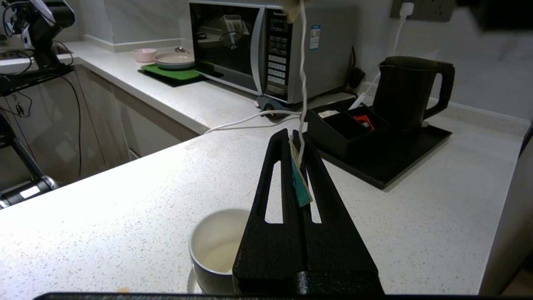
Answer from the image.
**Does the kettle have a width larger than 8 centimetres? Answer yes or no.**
yes

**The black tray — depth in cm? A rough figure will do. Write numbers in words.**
fifty-eight centimetres

